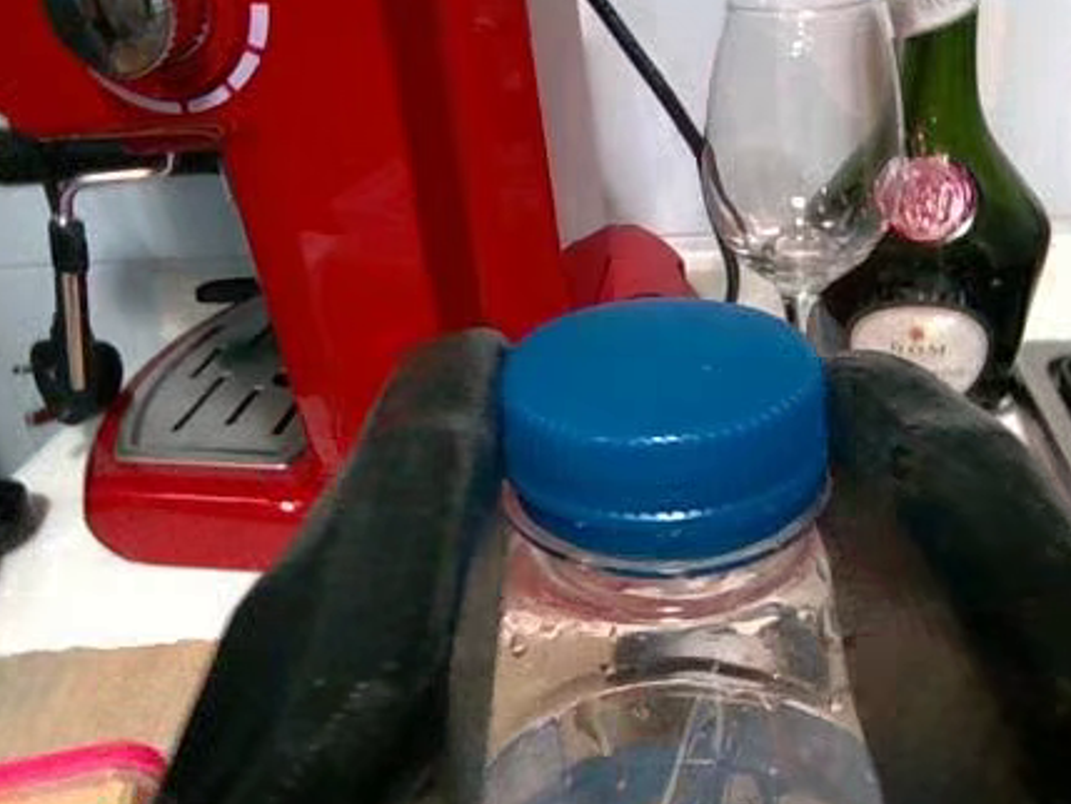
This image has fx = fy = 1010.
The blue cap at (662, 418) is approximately 0.03 metres in width.
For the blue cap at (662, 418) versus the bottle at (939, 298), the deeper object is the bottle.
